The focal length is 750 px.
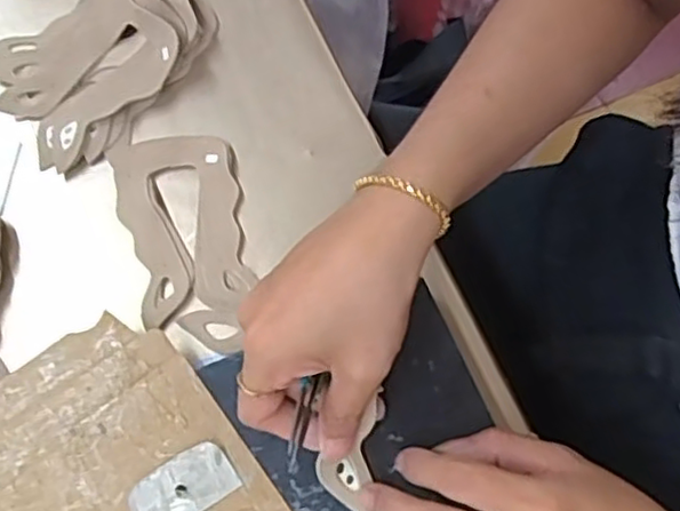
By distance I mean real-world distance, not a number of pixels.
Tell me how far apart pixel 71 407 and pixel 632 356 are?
0.308 m

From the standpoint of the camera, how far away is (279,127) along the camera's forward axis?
46.5 centimetres

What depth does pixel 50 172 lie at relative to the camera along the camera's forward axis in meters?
0.462

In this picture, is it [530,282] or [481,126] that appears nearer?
[481,126]

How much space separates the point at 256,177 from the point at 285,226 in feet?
0.121

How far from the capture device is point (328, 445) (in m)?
0.351

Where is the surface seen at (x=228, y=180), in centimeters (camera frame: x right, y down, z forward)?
(-6.8, -4.6, 45.1)

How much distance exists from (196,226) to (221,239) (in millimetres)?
20

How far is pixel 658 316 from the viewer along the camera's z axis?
41.7cm

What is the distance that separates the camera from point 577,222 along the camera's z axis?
477 millimetres

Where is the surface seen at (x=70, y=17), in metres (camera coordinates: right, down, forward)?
(-0.180, -0.159, 0.499)

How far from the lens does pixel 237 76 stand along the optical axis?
48.0 centimetres

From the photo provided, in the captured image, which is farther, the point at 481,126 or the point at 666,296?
the point at 666,296

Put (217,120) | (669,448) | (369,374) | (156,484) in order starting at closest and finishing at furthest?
(369,374) → (156,484) → (669,448) → (217,120)

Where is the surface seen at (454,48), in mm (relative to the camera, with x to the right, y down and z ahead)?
(157, -285, 1029)

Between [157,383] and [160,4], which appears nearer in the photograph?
[157,383]

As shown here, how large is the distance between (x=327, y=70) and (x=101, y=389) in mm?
237

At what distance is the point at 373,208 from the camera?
330 millimetres

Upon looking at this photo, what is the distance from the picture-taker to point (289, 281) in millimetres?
329

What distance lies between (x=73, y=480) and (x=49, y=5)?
321 millimetres

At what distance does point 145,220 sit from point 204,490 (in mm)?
162

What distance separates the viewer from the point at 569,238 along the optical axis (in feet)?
1.567

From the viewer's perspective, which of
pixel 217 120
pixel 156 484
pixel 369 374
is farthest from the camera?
pixel 217 120
